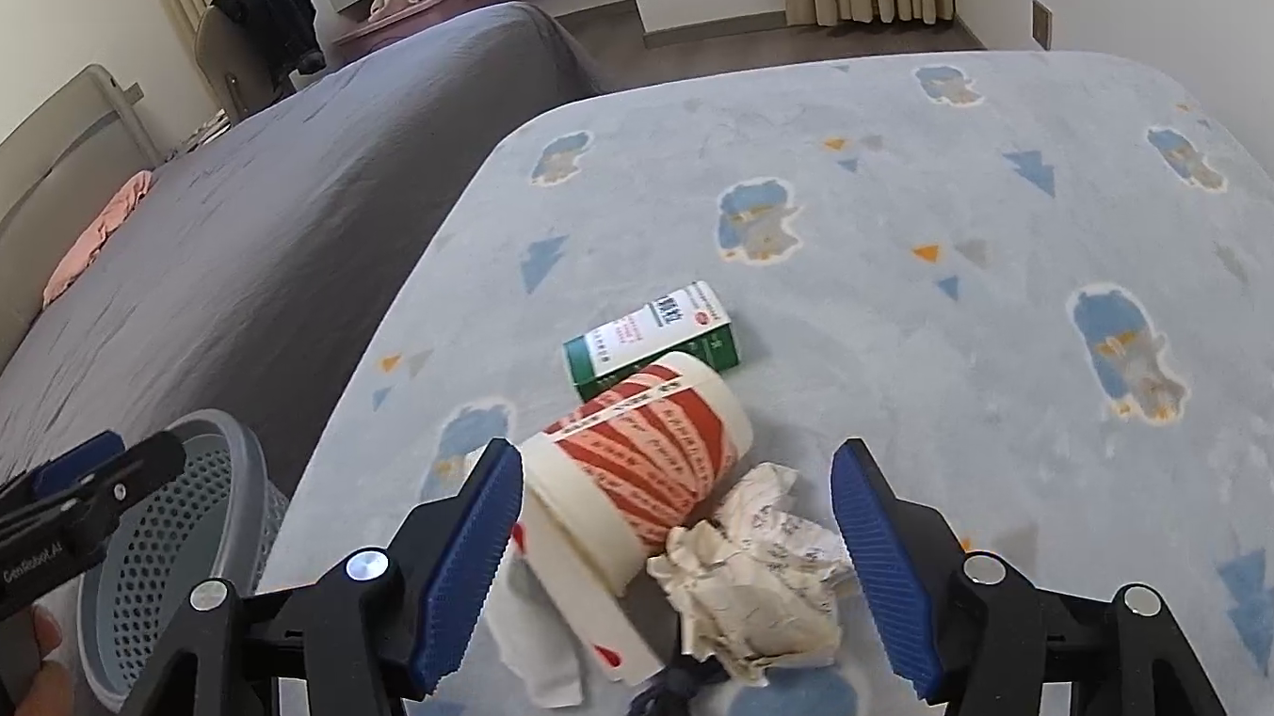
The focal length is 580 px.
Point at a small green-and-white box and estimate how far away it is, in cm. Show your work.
Location: (685, 319)
Edge pixels: (567, 361), (729, 321)
Size in pixels = sqrt((729 - 567)^2 + (361 - 321)^2) = 167 px
Real size: about 7.9 cm
Depth = focal length * real size / size in pixels = 580 * 7.9 / 167 = 27.4 cm
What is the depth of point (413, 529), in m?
0.08
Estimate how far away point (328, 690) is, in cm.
4.8
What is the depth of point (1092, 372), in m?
0.22
